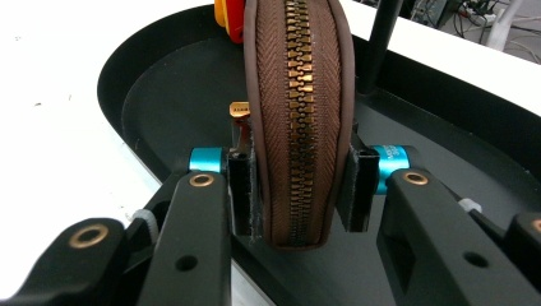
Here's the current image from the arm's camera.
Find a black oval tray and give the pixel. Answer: (160, 83)
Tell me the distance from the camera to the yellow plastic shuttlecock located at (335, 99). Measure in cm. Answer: No yellow plastic shuttlecock in view
